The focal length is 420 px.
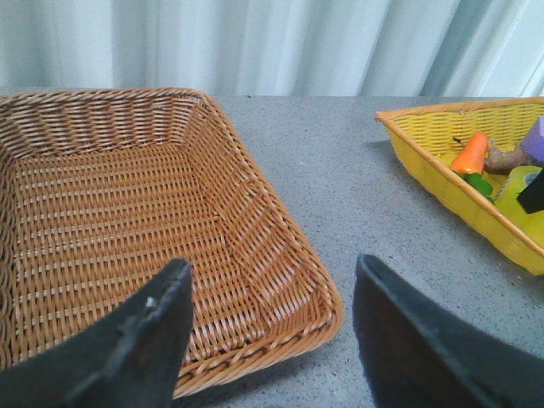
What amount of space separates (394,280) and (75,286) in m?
0.28

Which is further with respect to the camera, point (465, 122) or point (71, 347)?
point (465, 122)

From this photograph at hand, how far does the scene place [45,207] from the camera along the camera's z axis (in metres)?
0.37

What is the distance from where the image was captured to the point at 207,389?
283 millimetres

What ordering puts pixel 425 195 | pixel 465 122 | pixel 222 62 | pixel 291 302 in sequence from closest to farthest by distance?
pixel 291 302 → pixel 425 195 → pixel 465 122 → pixel 222 62

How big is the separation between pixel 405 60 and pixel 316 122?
10.15 inches

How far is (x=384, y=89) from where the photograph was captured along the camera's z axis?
78.1cm

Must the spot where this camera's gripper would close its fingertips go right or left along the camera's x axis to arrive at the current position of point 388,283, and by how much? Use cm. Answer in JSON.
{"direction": "right", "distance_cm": 2.6}

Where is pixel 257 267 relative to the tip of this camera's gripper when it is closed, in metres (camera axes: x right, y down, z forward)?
(-0.011, 0.032, 0.223)

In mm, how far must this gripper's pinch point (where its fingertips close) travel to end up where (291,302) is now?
193

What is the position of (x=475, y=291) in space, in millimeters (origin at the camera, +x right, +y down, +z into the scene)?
(195, 101, 407)

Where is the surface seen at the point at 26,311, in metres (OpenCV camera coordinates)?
(-0.167, 0.084, 0.287)

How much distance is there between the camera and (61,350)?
0.211 ft

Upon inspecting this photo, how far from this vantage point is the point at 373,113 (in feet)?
2.22

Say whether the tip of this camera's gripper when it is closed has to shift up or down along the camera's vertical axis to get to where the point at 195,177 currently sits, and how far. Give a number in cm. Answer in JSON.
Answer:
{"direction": "up", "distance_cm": 4.3}

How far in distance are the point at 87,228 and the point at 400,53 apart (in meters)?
0.61

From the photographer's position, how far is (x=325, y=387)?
0.30m

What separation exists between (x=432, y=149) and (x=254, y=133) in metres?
0.24

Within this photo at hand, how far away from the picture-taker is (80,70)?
1.910ft

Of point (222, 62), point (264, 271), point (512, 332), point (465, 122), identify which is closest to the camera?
point (264, 271)

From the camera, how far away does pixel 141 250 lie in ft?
1.14

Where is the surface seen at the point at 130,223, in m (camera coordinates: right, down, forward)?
(-0.126, 0.033, 0.372)

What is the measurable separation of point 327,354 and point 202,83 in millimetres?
458

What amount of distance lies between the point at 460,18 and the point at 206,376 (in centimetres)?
72.9

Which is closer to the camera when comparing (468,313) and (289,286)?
(289,286)

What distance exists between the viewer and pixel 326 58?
2.316ft

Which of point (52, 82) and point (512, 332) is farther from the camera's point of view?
point (52, 82)
